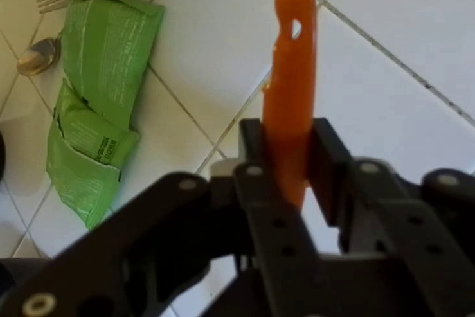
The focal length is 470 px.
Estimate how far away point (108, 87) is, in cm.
35.4
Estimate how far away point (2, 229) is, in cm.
49.2
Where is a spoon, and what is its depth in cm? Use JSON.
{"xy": [40, 58], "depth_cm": 42.3}
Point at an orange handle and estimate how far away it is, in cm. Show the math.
Location: (291, 87)
Endpoints: (263, 98), (313, 101)
Apparent size = √((313 - 263)² + (101 - 98)²) = 50 px
Physical size ≈ 1.6 cm
Depth = focal length · physical size / apparent size = 470 · 1.6 / 50 = 15.0 cm
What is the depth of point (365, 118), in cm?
24.3
